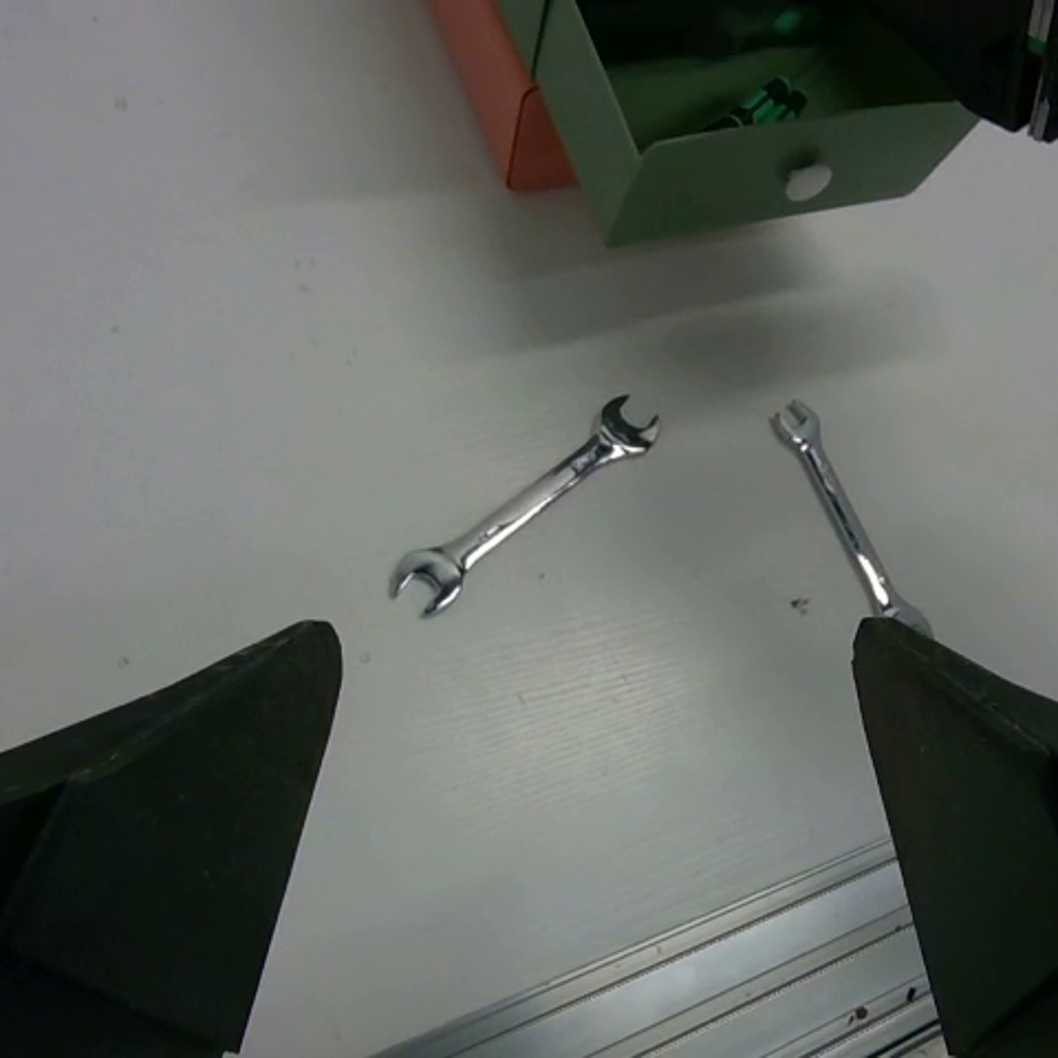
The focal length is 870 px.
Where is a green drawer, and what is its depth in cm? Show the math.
Pixel: (882, 122)
Endpoints: (556, 122), (975, 122)
Size in the image = 975 - 556 = 419 px
Real size: about 19.1 cm
Depth = focal length * real size / size in the image = 870 * 19.1 / 419 = 39.7 cm
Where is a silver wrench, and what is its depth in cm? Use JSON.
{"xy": [613, 441], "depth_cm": 42.0}
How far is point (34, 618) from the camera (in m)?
0.33
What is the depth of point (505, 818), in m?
0.35
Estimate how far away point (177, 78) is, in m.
0.42
